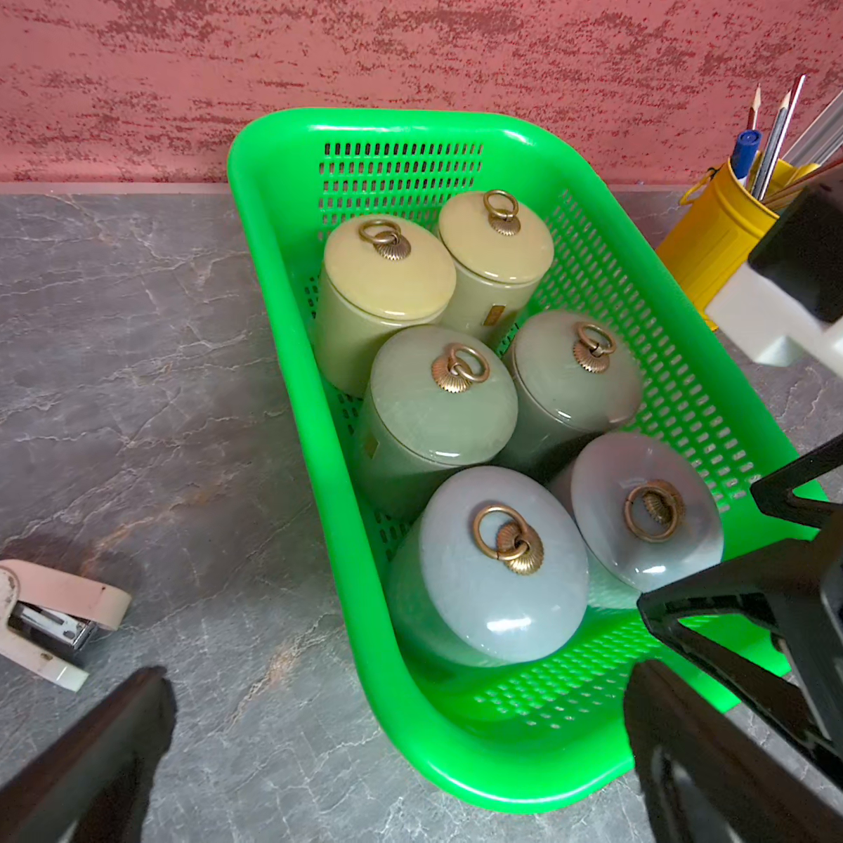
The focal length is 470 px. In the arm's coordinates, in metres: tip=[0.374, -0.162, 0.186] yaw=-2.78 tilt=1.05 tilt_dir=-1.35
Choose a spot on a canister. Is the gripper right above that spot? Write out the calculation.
Canister: at (641, 511)
Going straight down, the gripper lands at: (319, 716)
Gap right in the picture ≈ 0.139 m
Gap up in the picture ≈ 0.078 m
Picture right, in the arm's axes = (cos(yaw), sin(yaw)) = (cos(-2.78), sin(-2.78)) = (-0.935, -0.354)
Picture up, in the arm's axes = (-sin(yaw), cos(yaw)) = (0.354, -0.935)
Move = gap right * picture right + gap up * picture up = 0.139 * (-0.935, -0.354) + 0.078 * (0.354, -0.935) = (-0.102, -0.122) m
Target = tip + move = (0.374, -0.162) + (-0.102, -0.122) = (0.272, -0.284) m
Distance to move = sqrt((-0.102)^2 + (-0.122)^2) = 0.159 m
Lined up (within 0.02 m)? 0.159 >= 0.02, so no
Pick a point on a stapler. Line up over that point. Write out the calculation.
Stapler: at (36, 612)
Going straight down, the gripper lands at: (319, 716)
Gap right in the picture ≈ -0.136 m
Gap up in the picture ≈ 0.039 m
Picture right, in the arm's axes = (cos(yaw), sin(yaw)) = (cos(-2.78), sin(-2.78)) = (-0.935, -0.354)
Picture up, in the arm's axes = (-sin(yaw), cos(yaw)) = (0.354, -0.935)
Move = gap right * picture right + gap up * picture up = -0.136 * (-0.935, -0.354) + 0.039 * (0.354, -0.935) = (0.141, 0.012) m
Target = tip + move = (0.374, -0.162) + (0.141, 0.012) = (0.515, -0.150) m
Distance to move = sqrt(0.141^2 + 0.012^2) = 0.142 m
Already lined up (within 0.02 m)? 0.142 >= 0.02, so no
